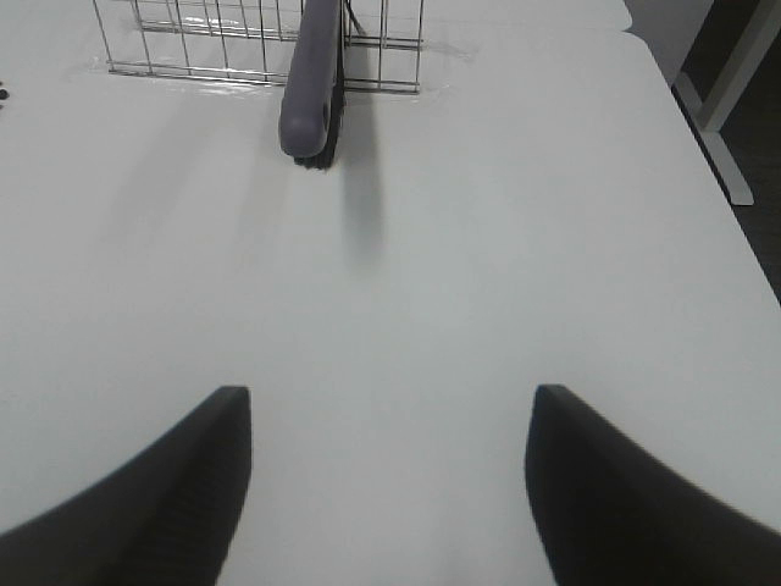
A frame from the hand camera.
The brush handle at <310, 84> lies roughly 11.8 inches from the fingertips.
